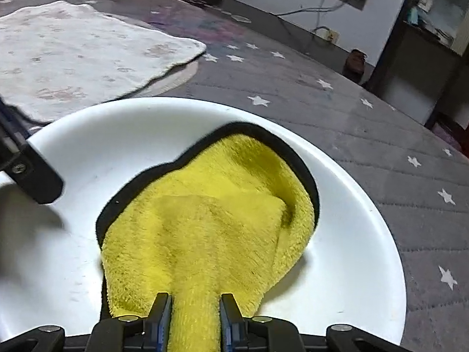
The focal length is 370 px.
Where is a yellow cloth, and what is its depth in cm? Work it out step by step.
Position in the image: (227, 222)
Edge pixels: (104, 237), (263, 295)
Apparent span = √((263 - 104)² + (295 - 237)²) = 169 px
True span ≈ 7.7 cm
Depth = focal length · true span / apparent span = 370 · 7.7 / 169 = 16.9 cm
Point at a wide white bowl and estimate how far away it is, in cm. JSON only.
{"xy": [39, 257], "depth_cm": 16.9}
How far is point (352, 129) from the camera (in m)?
0.381
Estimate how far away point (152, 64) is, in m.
0.383
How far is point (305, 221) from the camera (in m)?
0.190
